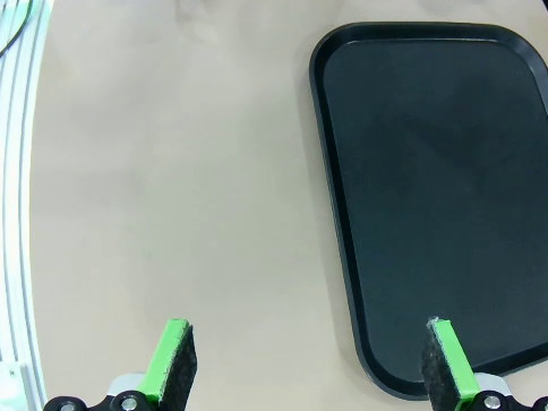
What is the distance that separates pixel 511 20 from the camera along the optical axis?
39.0 cm

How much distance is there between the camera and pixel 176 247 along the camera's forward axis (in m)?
0.336

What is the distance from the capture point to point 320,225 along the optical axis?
0.339 m

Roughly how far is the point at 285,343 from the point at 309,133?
181 millimetres

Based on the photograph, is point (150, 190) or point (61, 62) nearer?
point (150, 190)

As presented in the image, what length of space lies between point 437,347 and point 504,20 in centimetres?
43.9

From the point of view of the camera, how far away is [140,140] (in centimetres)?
35.5

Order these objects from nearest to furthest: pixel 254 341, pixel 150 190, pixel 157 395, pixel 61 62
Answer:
1. pixel 157 395
2. pixel 254 341
3. pixel 150 190
4. pixel 61 62

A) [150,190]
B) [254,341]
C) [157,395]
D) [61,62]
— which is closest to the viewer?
[157,395]

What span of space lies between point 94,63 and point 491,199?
0.410 metres

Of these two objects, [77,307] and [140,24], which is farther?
[140,24]

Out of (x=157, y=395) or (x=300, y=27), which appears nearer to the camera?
(x=157, y=395)

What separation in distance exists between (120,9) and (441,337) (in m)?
0.431

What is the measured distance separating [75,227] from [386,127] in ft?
0.966

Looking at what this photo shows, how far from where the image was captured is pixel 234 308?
325mm

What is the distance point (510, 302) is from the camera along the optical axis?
1.056 feet

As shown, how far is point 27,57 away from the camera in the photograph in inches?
20.81

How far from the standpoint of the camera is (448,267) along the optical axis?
329 millimetres

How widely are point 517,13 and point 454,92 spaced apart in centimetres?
17.0

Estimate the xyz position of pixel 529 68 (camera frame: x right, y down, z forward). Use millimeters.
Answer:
(278, -154, 373)

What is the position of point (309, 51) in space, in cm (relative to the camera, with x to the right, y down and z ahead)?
(3.2, -14.8, 37.4)

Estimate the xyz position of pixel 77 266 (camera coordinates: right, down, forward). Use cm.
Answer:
(-17.5, 5.3, 33.2)

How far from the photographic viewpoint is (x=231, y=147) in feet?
1.159
